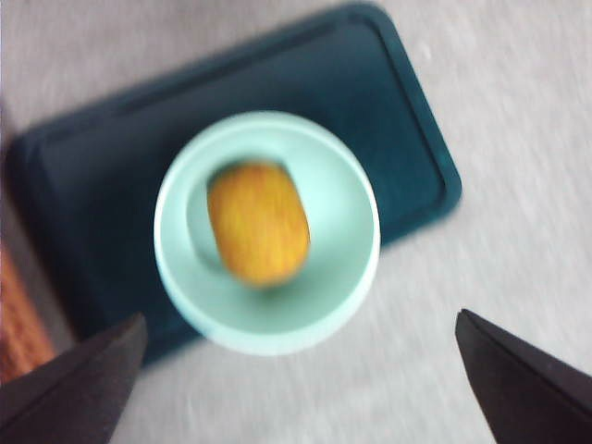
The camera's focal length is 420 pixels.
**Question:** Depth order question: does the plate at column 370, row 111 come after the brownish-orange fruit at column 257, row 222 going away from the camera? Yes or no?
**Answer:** yes

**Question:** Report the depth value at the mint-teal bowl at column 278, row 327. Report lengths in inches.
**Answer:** around 9.4 inches

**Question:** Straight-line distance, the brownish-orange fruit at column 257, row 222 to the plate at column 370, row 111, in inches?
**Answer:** around 4.8 inches

